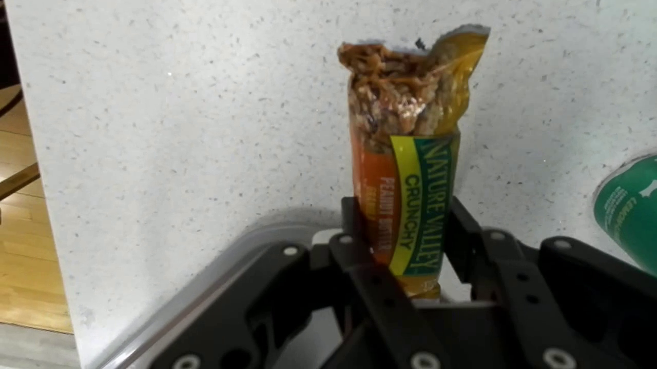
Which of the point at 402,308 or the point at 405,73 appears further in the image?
the point at 405,73

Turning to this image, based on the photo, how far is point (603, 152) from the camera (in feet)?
0.695

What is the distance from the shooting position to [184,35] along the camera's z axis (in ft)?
0.632

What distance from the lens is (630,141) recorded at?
20.8 cm

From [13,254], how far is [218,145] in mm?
1687

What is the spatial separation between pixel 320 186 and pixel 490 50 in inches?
4.69

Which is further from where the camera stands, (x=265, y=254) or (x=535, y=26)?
(x=535, y=26)

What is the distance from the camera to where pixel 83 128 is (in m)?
0.220

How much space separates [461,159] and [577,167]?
67 millimetres

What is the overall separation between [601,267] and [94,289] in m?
0.317

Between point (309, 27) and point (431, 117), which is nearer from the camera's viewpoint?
point (431, 117)

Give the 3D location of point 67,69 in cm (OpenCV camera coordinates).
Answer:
(-14.4, -6.0, 20.4)

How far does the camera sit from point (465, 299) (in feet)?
0.884

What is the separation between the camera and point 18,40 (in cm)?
19.8

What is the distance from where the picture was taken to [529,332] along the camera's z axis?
2.99 inches

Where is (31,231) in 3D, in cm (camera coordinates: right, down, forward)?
(-109.7, 18.8, 136.9)

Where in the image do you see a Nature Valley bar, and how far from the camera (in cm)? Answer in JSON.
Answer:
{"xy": [405, 169], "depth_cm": 13.2}

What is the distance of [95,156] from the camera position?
0.752ft
